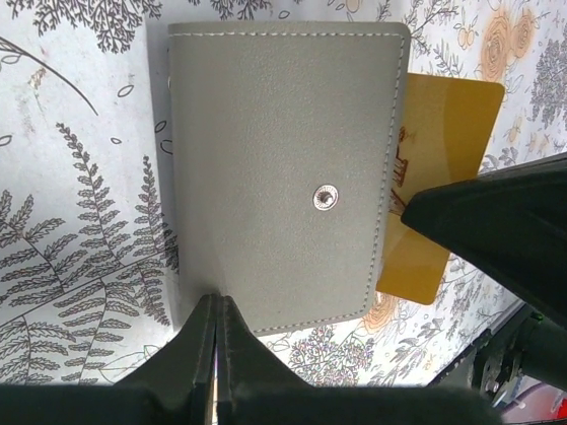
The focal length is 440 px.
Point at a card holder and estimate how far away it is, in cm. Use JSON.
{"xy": [286, 88], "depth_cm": 12.9}
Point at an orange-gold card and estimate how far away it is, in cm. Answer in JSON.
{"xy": [450, 103], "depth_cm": 14.2}
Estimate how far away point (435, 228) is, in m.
0.155
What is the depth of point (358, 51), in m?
0.131
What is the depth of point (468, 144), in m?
0.145
